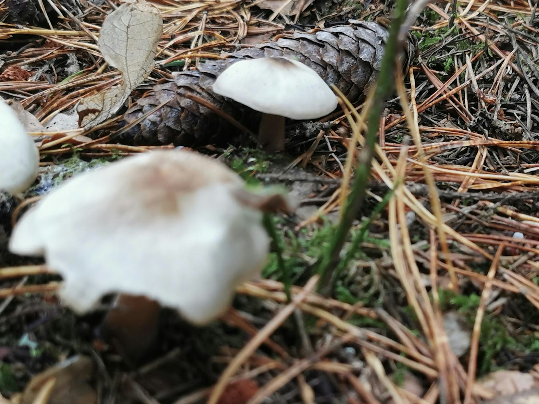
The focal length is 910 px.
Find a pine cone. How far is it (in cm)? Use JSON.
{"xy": [193, 86], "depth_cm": 27.8}
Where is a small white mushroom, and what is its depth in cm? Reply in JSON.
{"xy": [148, 240], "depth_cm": 18.3}
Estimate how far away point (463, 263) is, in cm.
25.1
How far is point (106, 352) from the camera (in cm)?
21.4
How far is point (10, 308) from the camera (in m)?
0.22
